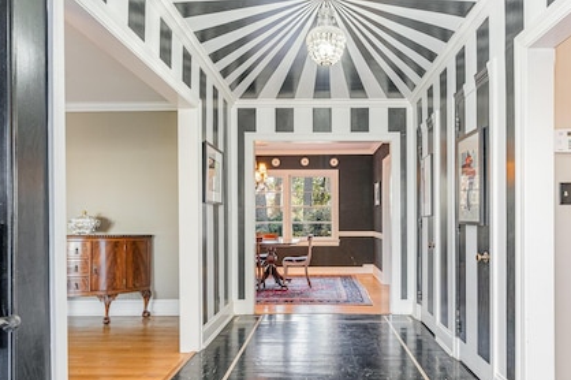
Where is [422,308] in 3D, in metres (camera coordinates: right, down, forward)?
(1.52, 1.30, 4.68)

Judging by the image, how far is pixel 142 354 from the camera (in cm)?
383

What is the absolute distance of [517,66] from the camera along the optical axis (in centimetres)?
239

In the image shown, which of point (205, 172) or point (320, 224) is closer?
point (205, 172)

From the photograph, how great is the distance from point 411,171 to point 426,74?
1.27 metres

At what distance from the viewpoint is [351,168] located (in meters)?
9.23

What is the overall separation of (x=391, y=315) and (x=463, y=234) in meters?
2.15

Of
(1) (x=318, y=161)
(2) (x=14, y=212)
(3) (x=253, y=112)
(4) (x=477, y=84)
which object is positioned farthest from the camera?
(1) (x=318, y=161)

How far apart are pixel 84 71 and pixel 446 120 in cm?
330

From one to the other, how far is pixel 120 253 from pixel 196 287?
1510 millimetres

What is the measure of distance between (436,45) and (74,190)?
4.40 m

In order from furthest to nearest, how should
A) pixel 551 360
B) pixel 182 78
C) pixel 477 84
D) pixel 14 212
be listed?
pixel 182 78 → pixel 477 84 → pixel 551 360 → pixel 14 212

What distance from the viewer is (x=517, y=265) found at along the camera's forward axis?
2.33m

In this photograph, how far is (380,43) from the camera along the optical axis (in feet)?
12.2

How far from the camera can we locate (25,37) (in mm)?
1690

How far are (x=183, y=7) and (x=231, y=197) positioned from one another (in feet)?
8.27

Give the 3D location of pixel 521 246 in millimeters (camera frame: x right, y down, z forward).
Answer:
(1293, 311, 2291)

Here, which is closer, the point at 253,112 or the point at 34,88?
the point at 34,88

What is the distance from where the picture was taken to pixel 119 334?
4.56m

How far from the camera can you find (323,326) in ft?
15.0

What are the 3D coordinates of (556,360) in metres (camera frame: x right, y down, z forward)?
(1.59, 1.00, 2.41)

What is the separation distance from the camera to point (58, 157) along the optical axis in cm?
188
